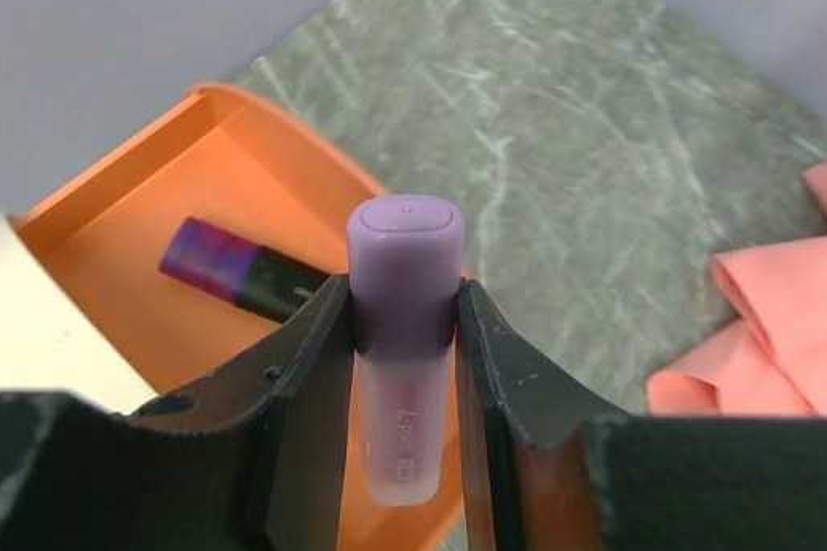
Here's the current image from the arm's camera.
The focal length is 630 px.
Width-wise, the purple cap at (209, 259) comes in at 31 mm.
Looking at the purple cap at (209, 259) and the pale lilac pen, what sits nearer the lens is the pale lilac pen.
